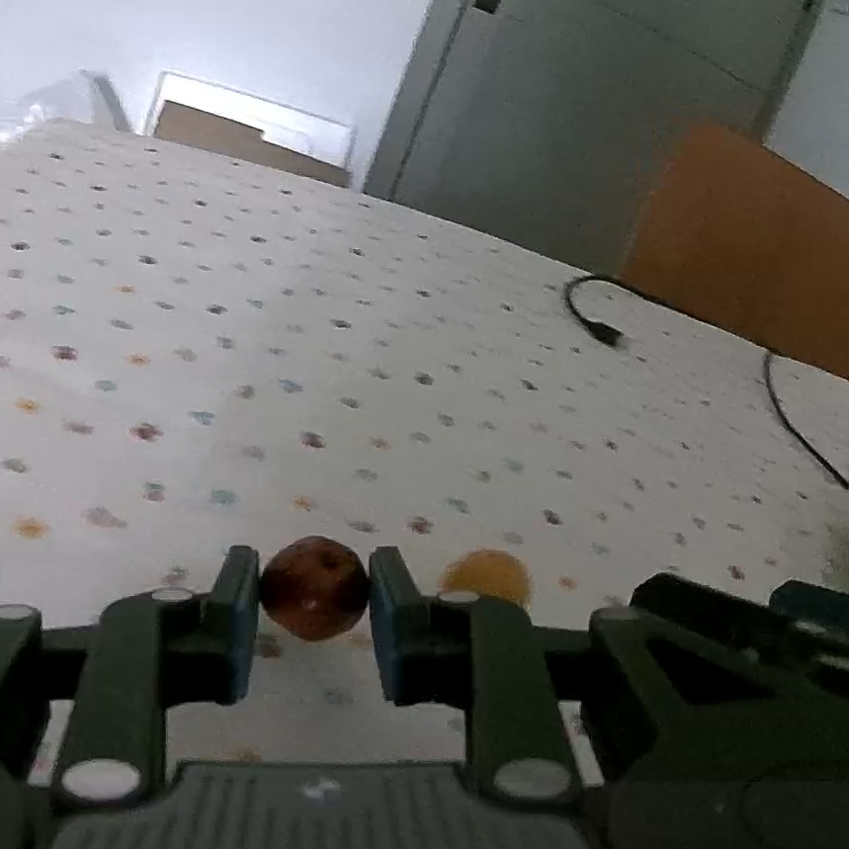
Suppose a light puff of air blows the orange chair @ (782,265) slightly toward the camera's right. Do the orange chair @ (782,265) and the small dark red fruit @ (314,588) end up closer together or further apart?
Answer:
further apart
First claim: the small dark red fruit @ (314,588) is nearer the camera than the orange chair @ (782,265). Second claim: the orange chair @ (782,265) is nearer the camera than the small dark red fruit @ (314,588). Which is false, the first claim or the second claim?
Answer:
the second claim
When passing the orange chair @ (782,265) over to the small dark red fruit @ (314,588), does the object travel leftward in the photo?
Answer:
yes
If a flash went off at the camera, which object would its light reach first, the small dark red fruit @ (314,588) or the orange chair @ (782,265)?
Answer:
the small dark red fruit
